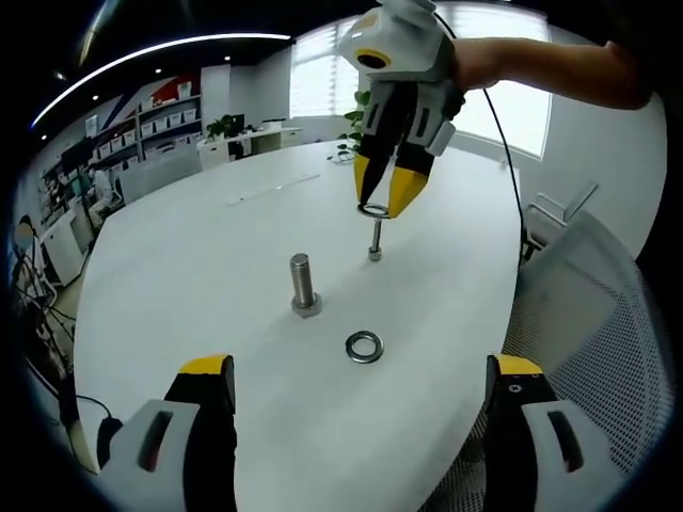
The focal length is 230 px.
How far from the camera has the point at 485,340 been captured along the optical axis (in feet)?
0.69

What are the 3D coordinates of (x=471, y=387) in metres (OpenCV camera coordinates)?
(0.111, 0.119, 0.167)

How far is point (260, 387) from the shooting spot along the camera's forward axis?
163mm

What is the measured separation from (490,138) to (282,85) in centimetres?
337.7

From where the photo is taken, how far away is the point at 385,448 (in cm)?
12.8

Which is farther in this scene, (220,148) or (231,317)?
(220,148)

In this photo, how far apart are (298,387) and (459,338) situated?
17.0cm

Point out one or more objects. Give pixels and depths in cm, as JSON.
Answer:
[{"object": "loose washer", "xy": [363, 346], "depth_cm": 20.8}, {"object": "small bolt", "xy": [376, 253], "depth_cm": 31.4}]

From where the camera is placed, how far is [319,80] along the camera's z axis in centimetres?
270.0

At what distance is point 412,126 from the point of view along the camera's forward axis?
0.16 metres

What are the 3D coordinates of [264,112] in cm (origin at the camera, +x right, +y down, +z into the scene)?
(-165.2, -275.6, 328.1)

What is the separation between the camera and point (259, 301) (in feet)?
0.81

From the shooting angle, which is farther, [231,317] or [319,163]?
[319,163]

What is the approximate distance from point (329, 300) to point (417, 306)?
4.05 inches

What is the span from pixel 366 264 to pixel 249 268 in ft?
0.55

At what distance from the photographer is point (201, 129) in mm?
2459

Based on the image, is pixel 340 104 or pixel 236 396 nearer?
pixel 236 396

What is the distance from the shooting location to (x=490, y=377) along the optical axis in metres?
0.09
